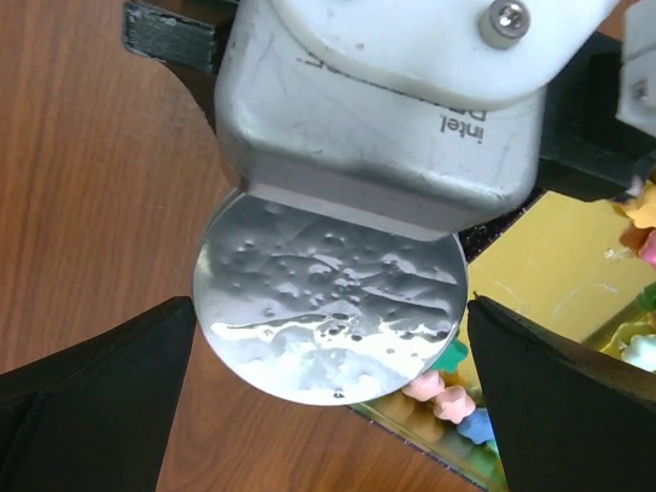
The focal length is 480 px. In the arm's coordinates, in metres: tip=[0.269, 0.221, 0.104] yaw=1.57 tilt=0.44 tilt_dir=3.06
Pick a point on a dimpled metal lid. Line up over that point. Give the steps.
Dimpled metal lid: at (326, 311)
Where the gripper would land: (327, 306)
Offset right in the image: about -0.001 m
Offset up in the image: about 0.000 m
Image right, in the arm's axes = (cos(yaw), sin(yaw)) = (cos(1.57), sin(1.57)) = (0.001, 1.000)
Image up, in the arm's axes = (-sin(yaw), cos(yaw)) = (-1.000, 0.001)
Move = offset right * image right + offset up * image up = -0.001 * (0.001, 1.000) + 0.000 * (-1.000, 0.001) = (0.000, -0.001) m
Goal = tip + move = (0.269, 0.221) + (0.000, -0.001) = (0.269, 0.220) m
Distance to move = sqrt(0.000^2 + (-0.001)^2) = 0.001 m
Lined up already (within 0.02 m)? 0.001 < 0.02, so yes
